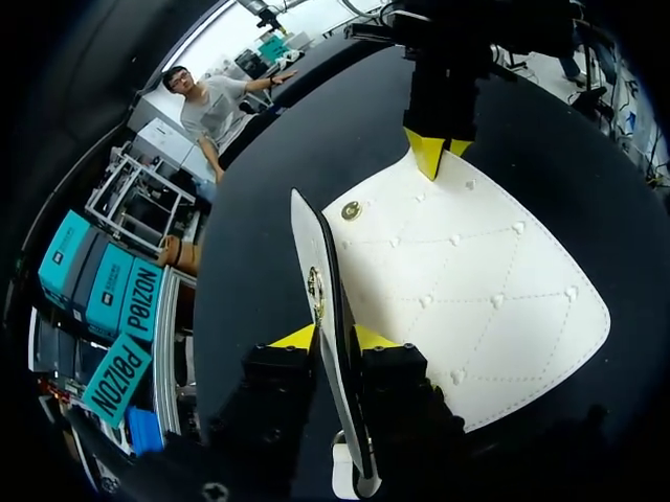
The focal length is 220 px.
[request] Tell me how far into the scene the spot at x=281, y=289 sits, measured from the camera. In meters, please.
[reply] 0.244
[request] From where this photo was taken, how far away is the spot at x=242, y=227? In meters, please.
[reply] 0.371
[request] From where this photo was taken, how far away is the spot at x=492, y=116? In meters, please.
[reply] 0.168
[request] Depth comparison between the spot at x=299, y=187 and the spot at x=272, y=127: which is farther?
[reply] spot at x=272, y=127
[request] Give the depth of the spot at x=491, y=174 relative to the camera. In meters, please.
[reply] 0.153
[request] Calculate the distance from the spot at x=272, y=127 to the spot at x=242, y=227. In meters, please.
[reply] 0.364
